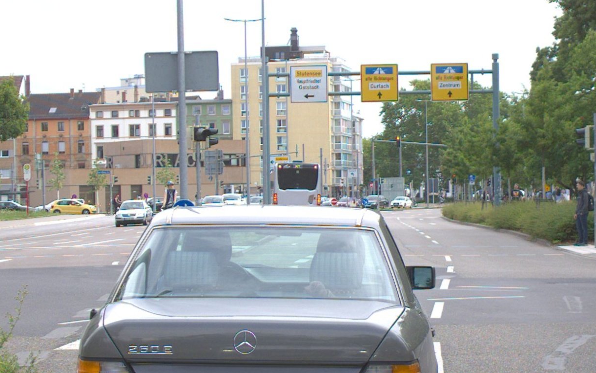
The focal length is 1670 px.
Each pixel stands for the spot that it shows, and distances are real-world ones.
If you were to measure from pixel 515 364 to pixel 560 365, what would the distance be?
401 millimetres

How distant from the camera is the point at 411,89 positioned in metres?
77.6

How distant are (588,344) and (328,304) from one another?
969 centimetres

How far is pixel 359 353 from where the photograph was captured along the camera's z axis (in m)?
6.76

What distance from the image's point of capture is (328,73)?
254 feet

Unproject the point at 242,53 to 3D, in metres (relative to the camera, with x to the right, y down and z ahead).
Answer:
(-1.31, -3.14, 39.94)

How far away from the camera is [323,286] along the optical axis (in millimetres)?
7720

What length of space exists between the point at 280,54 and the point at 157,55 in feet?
108

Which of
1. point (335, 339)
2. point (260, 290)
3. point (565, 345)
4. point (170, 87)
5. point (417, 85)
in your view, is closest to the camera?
point (335, 339)

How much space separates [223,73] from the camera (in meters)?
39.7

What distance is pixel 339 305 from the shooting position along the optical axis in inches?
300

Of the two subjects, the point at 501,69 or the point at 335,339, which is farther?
the point at 501,69

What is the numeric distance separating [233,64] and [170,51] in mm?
1510

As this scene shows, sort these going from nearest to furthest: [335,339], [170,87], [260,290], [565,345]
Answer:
[335,339] → [260,290] → [565,345] → [170,87]

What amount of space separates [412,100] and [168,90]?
3859 cm

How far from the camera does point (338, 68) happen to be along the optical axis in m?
77.5

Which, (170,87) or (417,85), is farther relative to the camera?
(417,85)

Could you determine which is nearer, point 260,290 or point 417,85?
point 260,290

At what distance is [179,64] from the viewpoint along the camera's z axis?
130 feet

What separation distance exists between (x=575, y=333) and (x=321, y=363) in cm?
1133

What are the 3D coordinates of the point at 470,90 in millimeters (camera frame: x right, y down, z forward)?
(7977, -4417, 77611)

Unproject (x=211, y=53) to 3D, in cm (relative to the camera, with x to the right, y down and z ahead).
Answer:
(-206, -313, 3970)

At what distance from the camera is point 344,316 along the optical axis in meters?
7.50
